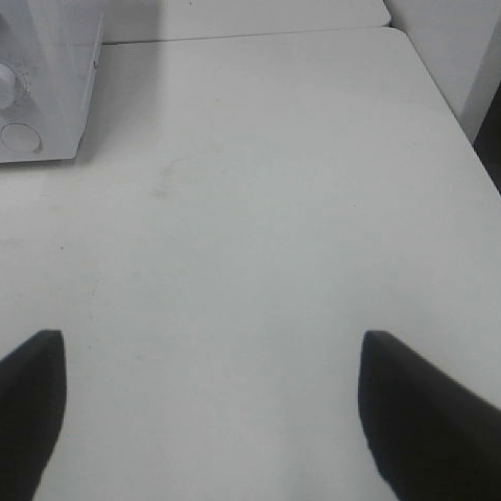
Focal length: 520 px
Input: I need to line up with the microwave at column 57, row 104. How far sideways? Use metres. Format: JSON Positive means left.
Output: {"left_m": 0.13}
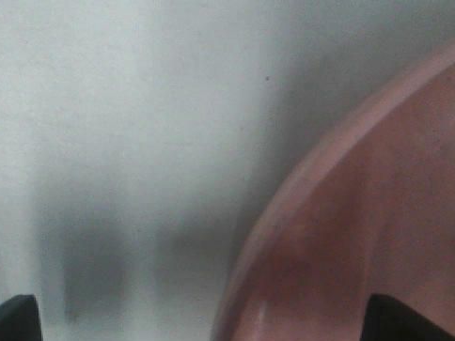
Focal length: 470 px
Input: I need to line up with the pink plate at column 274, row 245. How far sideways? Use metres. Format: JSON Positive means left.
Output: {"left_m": -0.02}
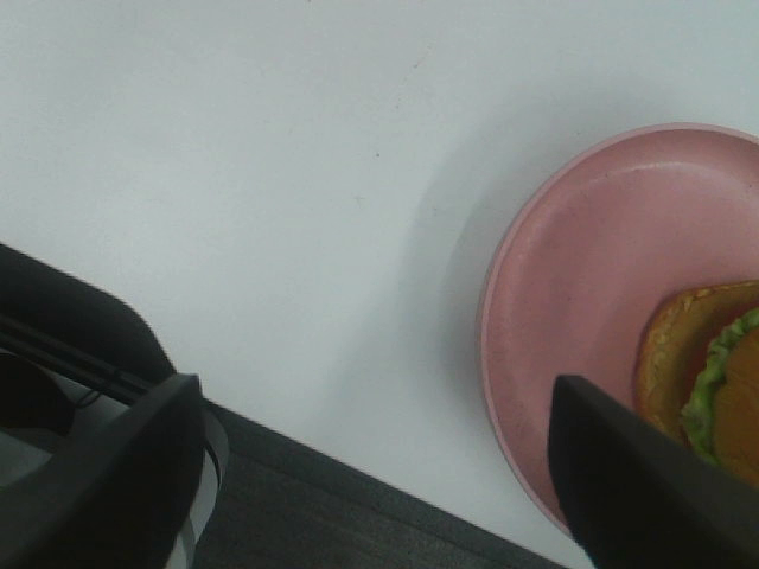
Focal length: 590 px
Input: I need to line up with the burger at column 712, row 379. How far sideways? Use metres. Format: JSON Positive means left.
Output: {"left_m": -0.14}
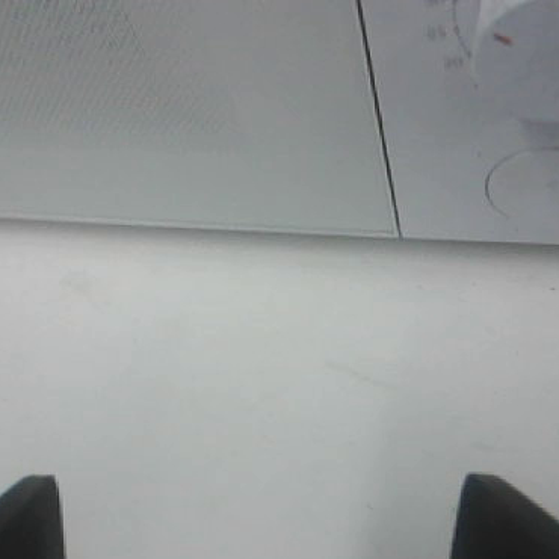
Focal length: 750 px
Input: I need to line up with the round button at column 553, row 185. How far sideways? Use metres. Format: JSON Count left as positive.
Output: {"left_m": -0.09}
